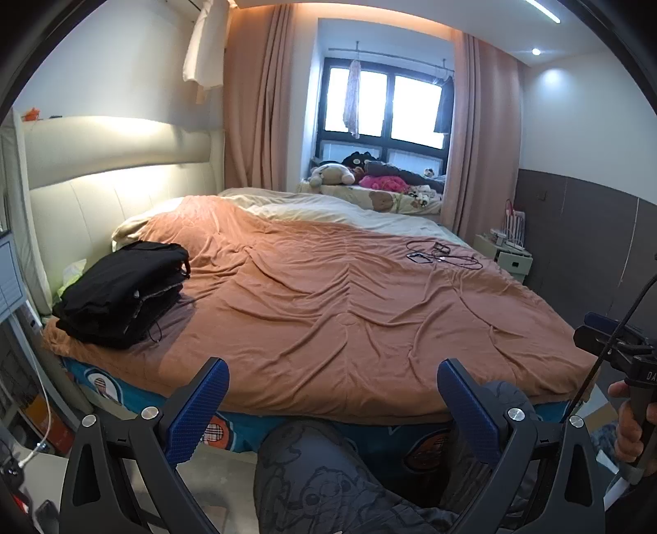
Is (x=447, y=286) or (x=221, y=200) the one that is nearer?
(x=447, y=286)

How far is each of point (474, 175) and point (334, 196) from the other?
3.490 feet

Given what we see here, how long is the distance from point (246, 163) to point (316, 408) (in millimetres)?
1785

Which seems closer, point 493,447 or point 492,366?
point 493,447

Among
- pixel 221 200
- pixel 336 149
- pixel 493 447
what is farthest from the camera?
pixel 336 149

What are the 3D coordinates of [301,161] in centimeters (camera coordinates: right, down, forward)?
(-21.1, -92.6, 174.3)

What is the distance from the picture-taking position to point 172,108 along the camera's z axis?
101.0 cm

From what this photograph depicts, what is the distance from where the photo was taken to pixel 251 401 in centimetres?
36.9

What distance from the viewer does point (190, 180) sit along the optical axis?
128.8 cm

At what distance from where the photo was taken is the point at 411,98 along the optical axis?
6.397 ft

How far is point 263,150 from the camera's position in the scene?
1607 mm

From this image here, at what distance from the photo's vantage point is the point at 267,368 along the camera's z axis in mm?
409

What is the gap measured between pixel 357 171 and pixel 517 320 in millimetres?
1819

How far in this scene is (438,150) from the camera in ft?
7.259

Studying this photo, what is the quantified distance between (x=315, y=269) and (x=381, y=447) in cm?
56.8

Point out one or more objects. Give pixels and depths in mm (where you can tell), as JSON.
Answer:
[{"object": "headboard", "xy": [119, 181]}, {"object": "orange bedspread", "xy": [329, 312], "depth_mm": 590}]

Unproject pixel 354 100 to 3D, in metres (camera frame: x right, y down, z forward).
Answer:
(0.209, -1.555, 1.719)

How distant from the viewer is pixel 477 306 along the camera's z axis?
66.8 cm
